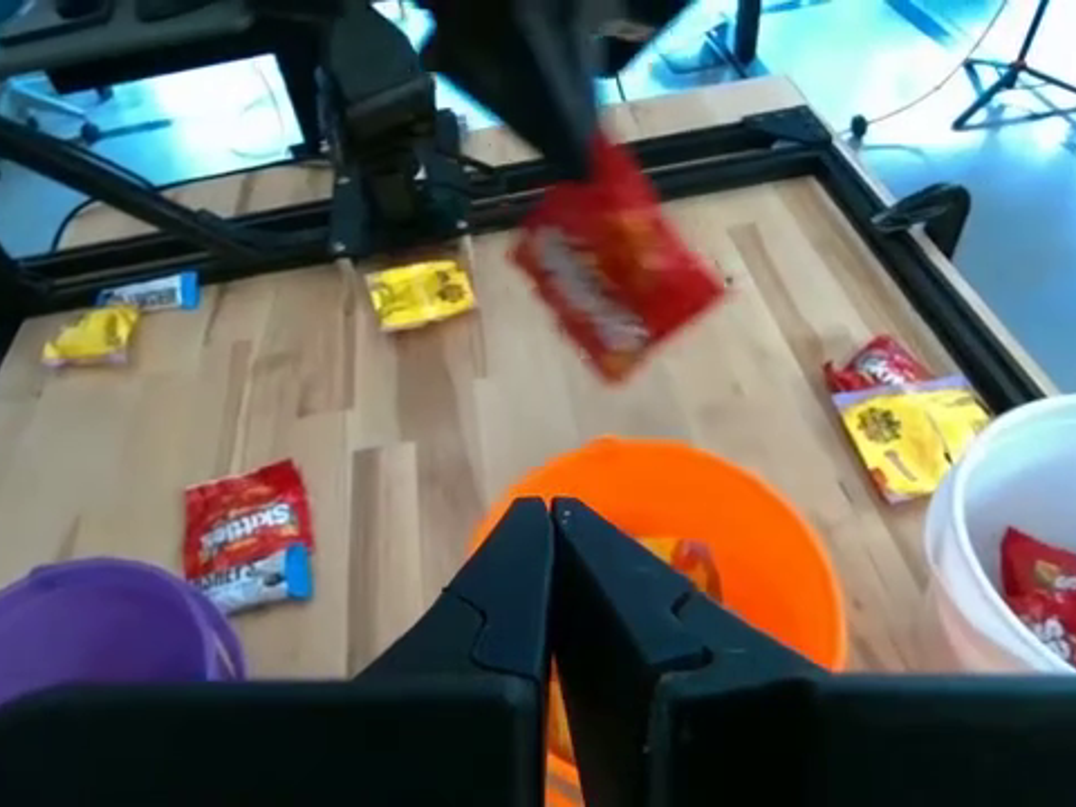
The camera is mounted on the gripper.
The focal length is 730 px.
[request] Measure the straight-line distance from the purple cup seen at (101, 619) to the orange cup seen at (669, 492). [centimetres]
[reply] 27.8cm
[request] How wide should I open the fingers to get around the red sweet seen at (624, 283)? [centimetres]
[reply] 6.9cm
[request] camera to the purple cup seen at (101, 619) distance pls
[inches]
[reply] 13.7in
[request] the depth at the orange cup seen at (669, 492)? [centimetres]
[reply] 33.6cm
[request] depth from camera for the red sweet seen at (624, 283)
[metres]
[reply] 0.255m
